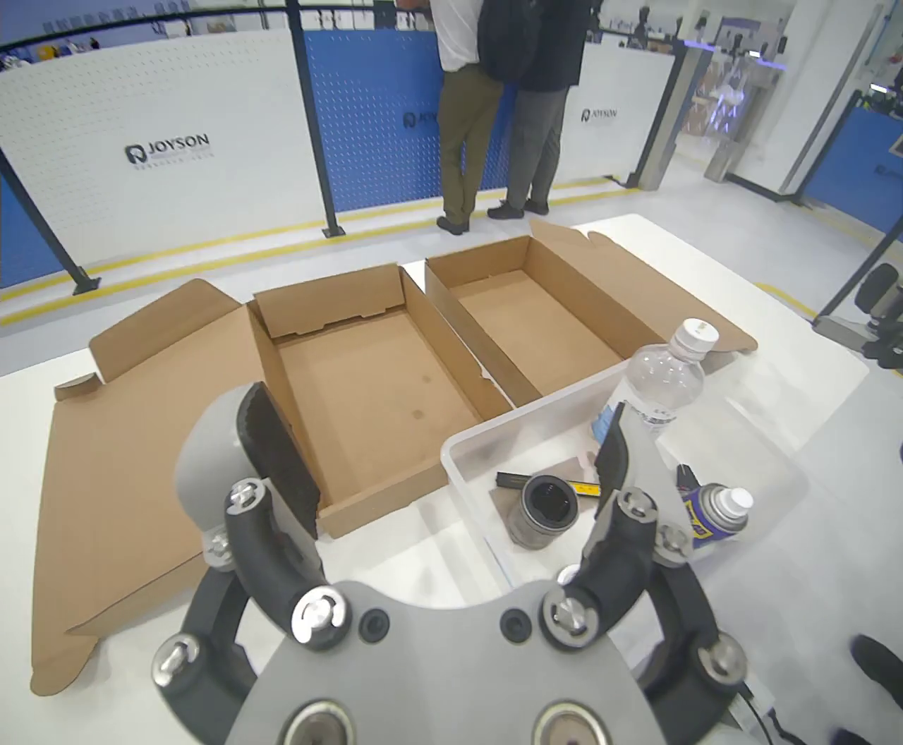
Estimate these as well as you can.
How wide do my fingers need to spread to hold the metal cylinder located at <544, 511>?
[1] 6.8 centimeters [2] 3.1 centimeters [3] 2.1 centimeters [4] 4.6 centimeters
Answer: 4
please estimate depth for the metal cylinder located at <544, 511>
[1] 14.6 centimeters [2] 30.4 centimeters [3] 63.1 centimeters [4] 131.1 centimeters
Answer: 2
